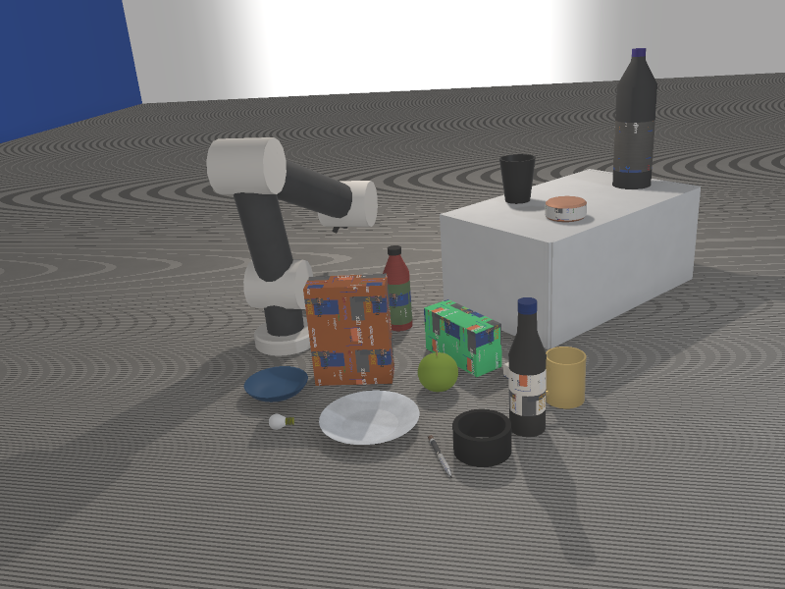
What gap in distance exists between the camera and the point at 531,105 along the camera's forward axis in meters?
4.52

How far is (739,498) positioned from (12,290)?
1889mm

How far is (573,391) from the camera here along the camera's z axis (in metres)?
1.24

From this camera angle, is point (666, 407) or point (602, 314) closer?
point (666, 407)

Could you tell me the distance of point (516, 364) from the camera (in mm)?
1143

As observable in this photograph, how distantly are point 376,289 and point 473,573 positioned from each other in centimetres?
55.2

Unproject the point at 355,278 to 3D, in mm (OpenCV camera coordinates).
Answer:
(-69, -30, 1349)

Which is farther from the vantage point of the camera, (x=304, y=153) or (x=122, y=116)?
(x=122, y=116)

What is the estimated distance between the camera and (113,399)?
1.41 m

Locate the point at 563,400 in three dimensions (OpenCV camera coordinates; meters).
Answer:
(0.297, 0.183, 1.250)

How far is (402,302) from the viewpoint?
1.57 meters

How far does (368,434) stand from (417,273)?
2.527 feet

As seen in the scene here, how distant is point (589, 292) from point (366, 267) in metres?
0.69

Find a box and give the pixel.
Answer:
[463,337]

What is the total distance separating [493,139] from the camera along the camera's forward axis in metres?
3.57

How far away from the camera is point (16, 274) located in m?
2.16

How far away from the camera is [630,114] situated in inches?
64.21

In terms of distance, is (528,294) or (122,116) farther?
(122,116)
